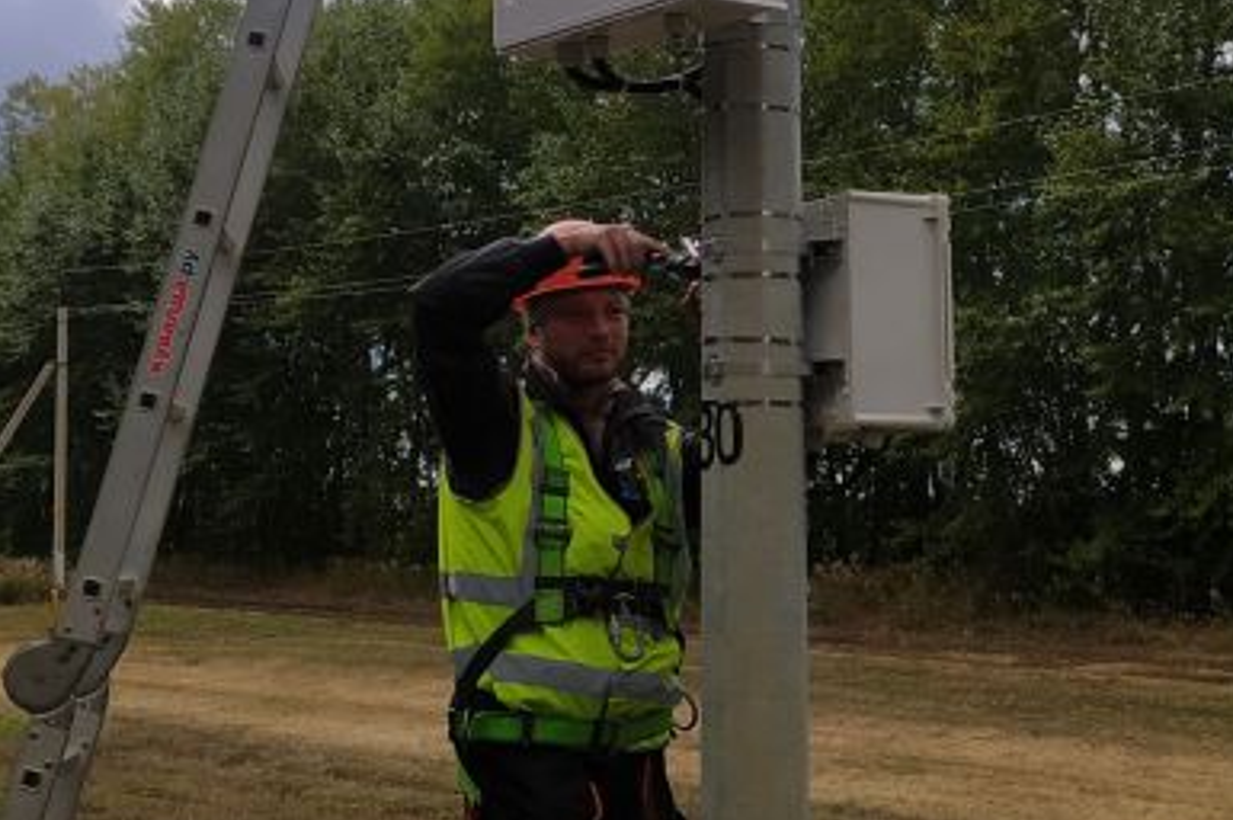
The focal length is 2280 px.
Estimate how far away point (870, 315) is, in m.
3.441
